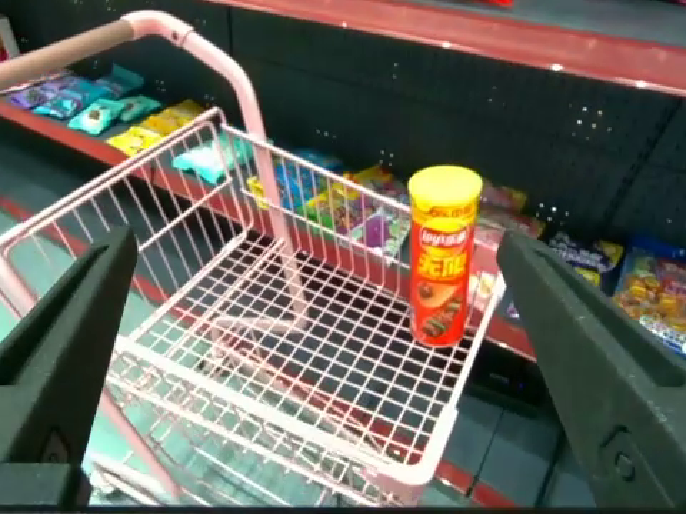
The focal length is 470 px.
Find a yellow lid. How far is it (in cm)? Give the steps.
Position in the image: (446, 186)
Opposite edges: (409, 190), (481, 181)
Size in the image = sqrt((481 - 409)^2 + (190 - 181)^2) = 73 px
Physical size: about 6.9 cm
Depth = focal length * physical size / size in the image = 470 * 6.9 / 73 = 44.4 cm
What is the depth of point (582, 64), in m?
0.463
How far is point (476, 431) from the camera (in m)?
0.986
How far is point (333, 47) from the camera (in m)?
0.922
